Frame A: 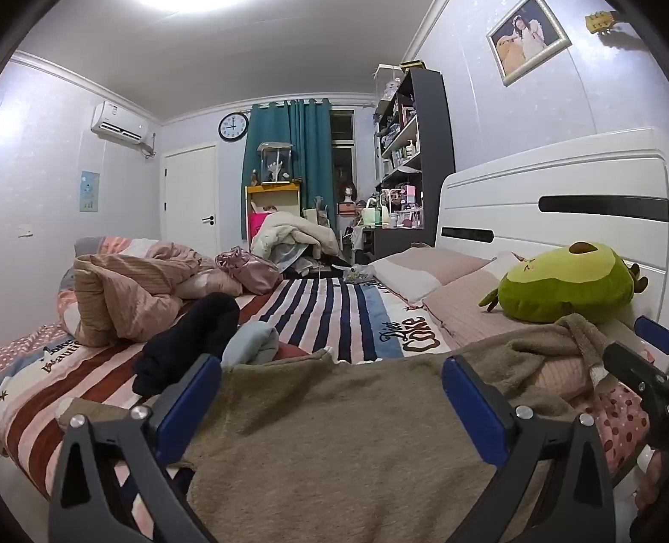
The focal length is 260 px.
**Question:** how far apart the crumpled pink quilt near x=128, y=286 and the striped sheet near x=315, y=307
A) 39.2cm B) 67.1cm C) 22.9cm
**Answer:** B) 67.1cm

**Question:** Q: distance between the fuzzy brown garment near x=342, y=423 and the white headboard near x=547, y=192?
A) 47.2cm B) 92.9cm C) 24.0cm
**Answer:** B) 92.9cm

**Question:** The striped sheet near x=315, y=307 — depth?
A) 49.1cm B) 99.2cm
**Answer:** B) 99.2cm

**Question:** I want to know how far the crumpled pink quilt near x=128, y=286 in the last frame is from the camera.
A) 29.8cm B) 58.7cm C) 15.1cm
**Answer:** B) 58.7cm

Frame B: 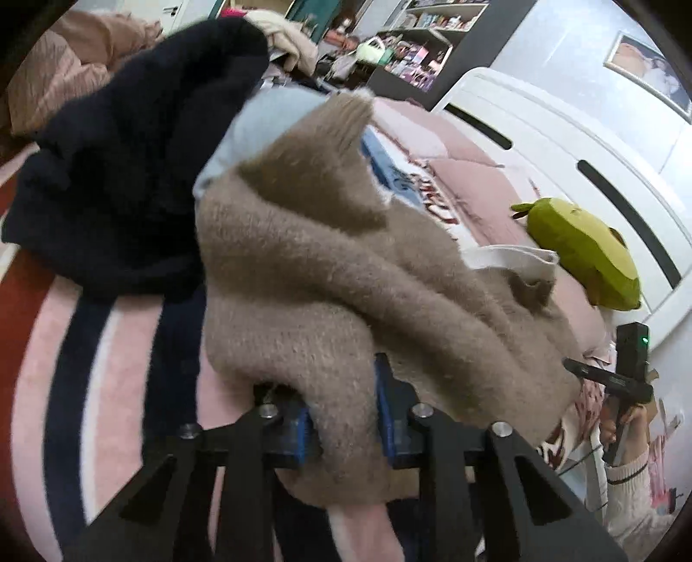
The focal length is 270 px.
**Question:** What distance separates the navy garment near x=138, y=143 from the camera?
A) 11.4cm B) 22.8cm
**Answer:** A) 11.4cm

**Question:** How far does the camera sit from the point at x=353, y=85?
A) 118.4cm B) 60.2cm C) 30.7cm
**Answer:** A) 118.4cm

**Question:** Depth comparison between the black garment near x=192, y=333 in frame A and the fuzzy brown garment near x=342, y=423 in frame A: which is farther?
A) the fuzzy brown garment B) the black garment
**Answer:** B) the black garment

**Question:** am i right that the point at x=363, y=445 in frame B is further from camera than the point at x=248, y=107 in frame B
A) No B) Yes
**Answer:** A) No

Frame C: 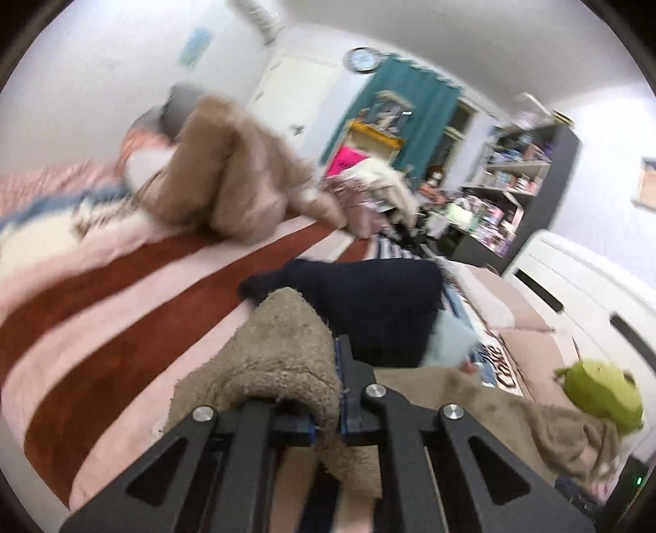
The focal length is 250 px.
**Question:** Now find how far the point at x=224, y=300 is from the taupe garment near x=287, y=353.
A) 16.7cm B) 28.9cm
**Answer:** B) 28.9cm

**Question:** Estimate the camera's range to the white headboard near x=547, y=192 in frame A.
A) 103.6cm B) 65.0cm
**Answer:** B) 65.0cm

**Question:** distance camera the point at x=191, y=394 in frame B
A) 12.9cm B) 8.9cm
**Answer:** A) 12.9cm

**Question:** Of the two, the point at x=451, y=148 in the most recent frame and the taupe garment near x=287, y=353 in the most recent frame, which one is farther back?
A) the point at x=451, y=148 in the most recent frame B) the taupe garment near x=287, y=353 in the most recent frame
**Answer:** A) the point at x=451, y=148 in the most recent frame

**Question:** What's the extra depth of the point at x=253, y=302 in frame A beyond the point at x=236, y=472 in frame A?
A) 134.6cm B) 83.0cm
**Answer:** B) 83.0cm

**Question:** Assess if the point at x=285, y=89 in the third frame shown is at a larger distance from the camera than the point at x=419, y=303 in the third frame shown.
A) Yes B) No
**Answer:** A) Yes

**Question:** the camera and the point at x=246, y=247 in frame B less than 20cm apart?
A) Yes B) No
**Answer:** A) Yes

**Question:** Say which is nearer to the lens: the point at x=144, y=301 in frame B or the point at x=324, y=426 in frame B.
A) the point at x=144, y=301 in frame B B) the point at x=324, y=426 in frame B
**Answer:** B) the point at x=324, y=426 in frame B

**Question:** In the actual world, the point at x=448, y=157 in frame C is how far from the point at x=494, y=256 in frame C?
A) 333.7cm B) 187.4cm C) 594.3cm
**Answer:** B) 187.4cm

